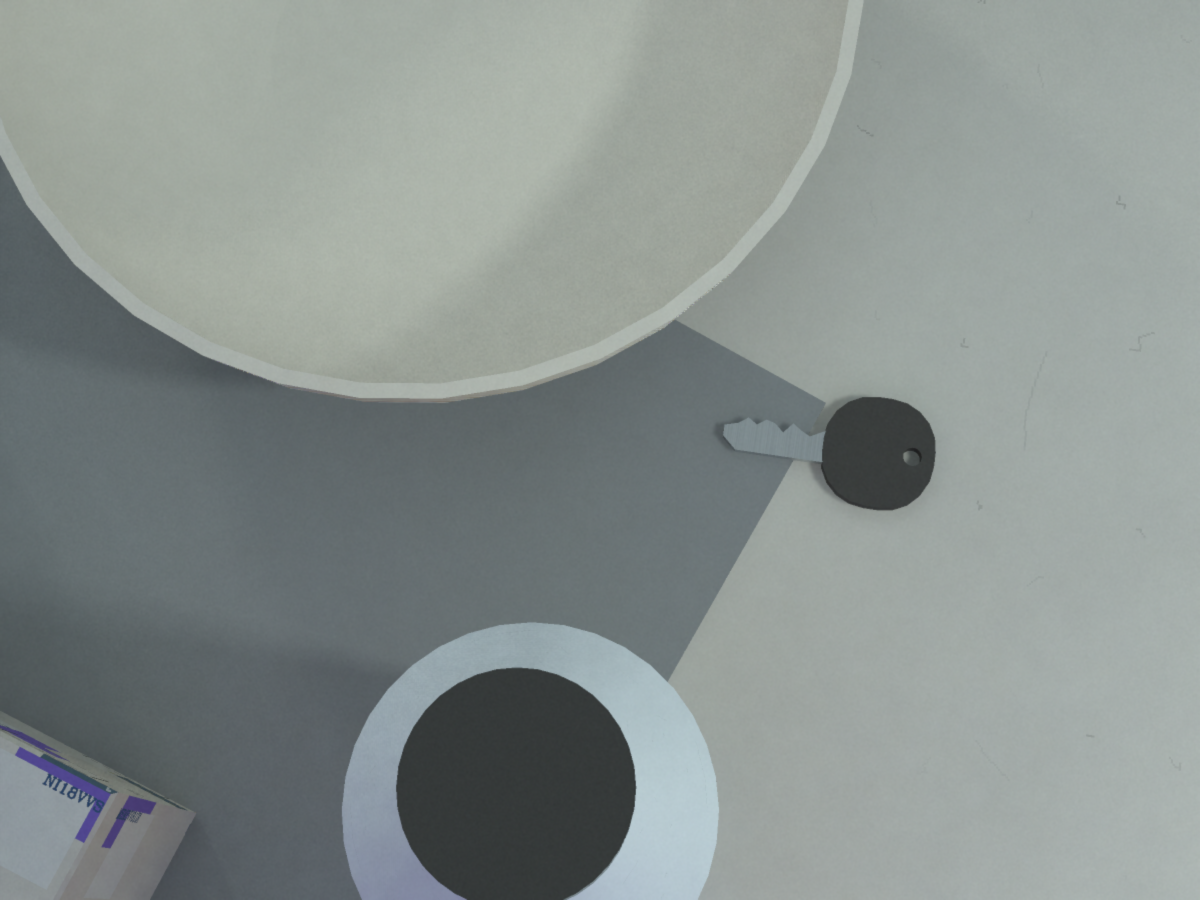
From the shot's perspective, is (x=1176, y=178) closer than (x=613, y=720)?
No

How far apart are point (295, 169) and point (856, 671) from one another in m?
0.165

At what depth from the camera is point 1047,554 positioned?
1.489ft

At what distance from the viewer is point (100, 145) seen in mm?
448

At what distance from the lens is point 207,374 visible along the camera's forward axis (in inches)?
18.18

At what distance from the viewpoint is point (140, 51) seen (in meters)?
0.463

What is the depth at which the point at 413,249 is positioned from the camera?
0.463 meters

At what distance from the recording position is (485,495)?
456mm

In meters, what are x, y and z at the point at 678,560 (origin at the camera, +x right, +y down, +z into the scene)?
(0.017, 0.024, 0.453)

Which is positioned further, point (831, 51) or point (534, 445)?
point (534, 445)

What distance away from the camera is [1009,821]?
0.441m

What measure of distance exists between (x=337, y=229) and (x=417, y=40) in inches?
1.89

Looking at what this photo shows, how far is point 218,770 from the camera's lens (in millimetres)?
443

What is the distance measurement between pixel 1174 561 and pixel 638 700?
0.622 ft

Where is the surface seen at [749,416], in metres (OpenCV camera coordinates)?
(0.033, -0.007, 0.460)

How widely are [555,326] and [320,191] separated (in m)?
0.066

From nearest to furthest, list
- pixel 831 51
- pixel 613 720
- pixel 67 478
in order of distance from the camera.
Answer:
1. pixel 613 720
2. pixel 831 51
3. pixel 67 478
